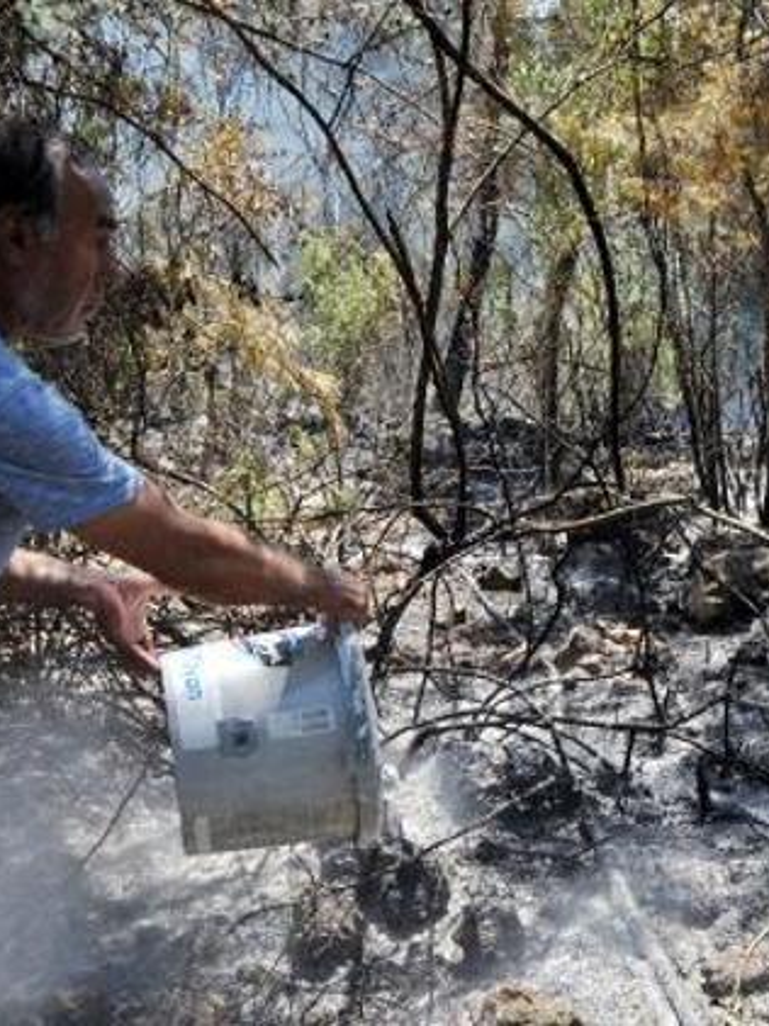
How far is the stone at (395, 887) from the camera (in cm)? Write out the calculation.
Edge pixels: (401, 838), (401, 938)
Actual size ≈ 26.2 cm
Size in the image = 938 − 838 = 100 px
Focal length ≈ 1700 px
Depth = focal length × actual size / size in the image = 1700 × 26.2 / 100 = 445.4 cm
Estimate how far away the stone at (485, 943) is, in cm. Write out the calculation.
Edge pixels: (484, 899), (484, 974)
Actual size ≈ 19.1 cm
Size in the image = 974 − 899 = 75 px
Depth = focal length × actual size / size in the image = 1700 × 19.1 / 75 = 432.9 cm
